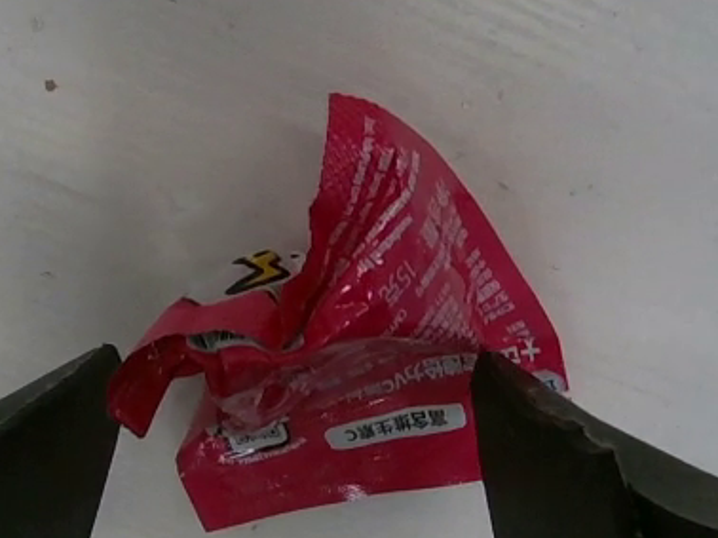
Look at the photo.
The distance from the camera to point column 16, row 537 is 9.8 cm.
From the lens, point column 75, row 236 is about 14.9 cm away.
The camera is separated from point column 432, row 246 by 11.8 cm.
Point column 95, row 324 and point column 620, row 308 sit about 11.3 cm from each other.
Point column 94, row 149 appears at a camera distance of 14.2 cm.
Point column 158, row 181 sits 14.6 cm from the camera.
